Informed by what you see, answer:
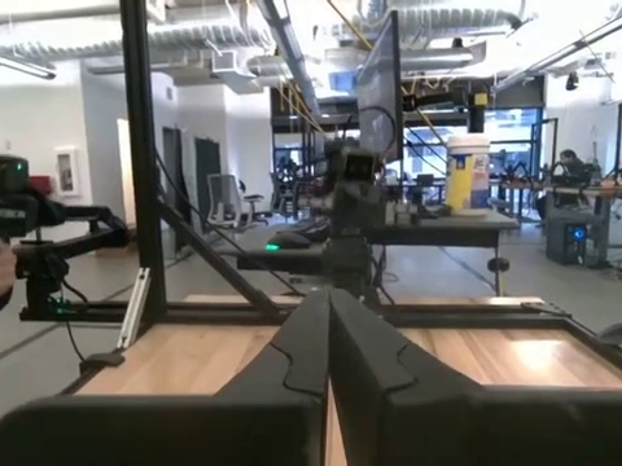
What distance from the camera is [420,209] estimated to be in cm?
115.5

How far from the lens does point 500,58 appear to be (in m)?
4.929

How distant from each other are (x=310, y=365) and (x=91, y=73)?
5.742m

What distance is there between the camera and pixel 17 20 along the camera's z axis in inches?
155.42

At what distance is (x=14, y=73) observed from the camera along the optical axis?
459.0cm

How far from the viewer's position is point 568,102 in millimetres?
4980

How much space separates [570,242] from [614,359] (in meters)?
4.957

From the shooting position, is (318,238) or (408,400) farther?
(318,238)

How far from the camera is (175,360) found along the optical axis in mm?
618

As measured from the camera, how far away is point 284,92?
517.6 centimetres

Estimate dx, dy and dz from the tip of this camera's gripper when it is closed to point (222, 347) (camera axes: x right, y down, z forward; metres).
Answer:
(-0.147, 0.164, 0.555)

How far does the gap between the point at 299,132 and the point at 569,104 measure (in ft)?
10.253

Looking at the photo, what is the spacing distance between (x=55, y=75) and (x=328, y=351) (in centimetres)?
572.6

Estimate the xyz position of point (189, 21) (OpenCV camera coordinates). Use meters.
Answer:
(-1.247, -2.175, 4.244)

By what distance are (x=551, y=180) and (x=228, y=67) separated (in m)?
4.123

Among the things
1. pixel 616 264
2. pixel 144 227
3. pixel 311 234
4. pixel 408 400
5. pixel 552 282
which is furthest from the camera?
pixel 616 264

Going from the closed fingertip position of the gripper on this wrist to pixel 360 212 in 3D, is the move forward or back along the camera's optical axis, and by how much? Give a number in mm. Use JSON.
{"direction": "forward", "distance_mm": 451}

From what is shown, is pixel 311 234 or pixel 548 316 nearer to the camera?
pixel 548 316

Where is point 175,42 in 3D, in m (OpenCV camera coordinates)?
(-1.451, -2.044, 4.415)

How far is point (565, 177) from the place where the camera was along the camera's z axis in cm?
503.2

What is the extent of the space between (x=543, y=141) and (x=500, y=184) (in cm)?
67.6

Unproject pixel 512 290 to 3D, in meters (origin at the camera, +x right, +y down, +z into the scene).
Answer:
(1.810, 0.520, 3.865)

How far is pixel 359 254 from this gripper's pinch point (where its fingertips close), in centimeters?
62.6

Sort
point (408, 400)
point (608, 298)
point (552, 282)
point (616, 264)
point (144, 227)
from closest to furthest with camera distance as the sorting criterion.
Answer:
1. point (408, 400)
2. point (144, 227)
3. point (608, 298)
4. point (552, 282)
5. point (616, 264)

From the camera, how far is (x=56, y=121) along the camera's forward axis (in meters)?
4.685

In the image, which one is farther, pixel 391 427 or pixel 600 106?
pixel 600 106

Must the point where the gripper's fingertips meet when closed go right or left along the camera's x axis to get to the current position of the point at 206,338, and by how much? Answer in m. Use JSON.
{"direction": "left", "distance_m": 0.182}
